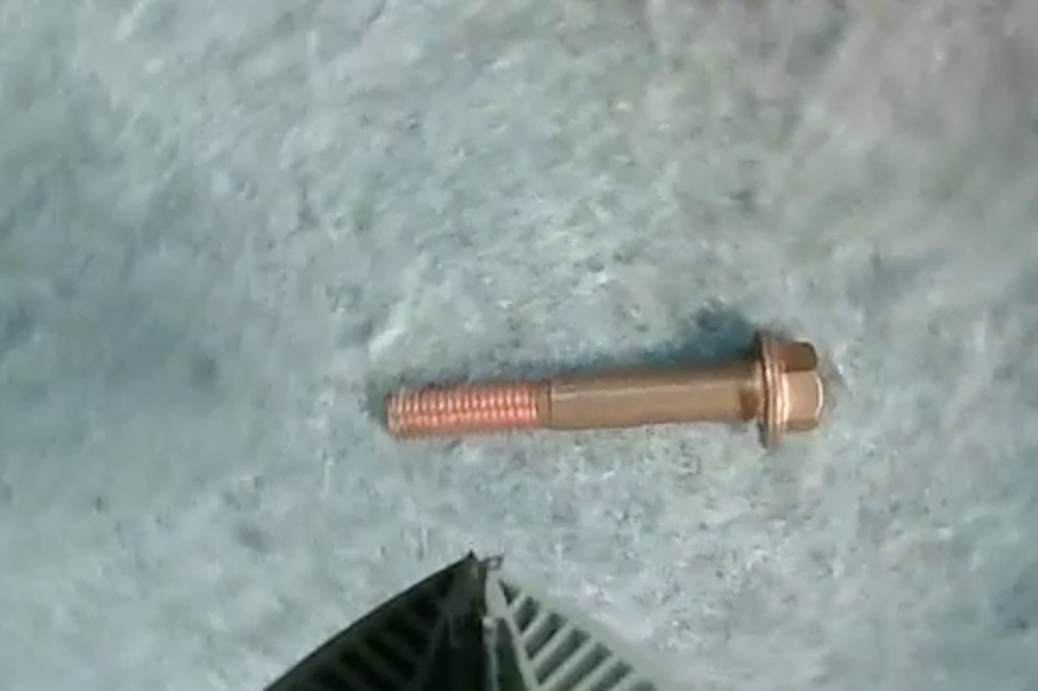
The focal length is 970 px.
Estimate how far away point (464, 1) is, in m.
0.160
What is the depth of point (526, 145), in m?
0.165
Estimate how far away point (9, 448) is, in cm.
18.5
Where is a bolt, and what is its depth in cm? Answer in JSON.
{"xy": [606, 395], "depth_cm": 17.1}
